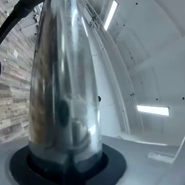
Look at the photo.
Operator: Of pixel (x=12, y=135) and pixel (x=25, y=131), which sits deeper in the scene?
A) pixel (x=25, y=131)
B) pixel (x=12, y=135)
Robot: A
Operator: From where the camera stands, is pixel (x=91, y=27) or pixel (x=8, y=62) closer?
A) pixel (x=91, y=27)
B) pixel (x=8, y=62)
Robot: B
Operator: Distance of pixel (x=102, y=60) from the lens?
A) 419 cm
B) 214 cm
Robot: A
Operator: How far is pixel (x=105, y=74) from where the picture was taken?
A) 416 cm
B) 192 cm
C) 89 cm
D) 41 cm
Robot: A
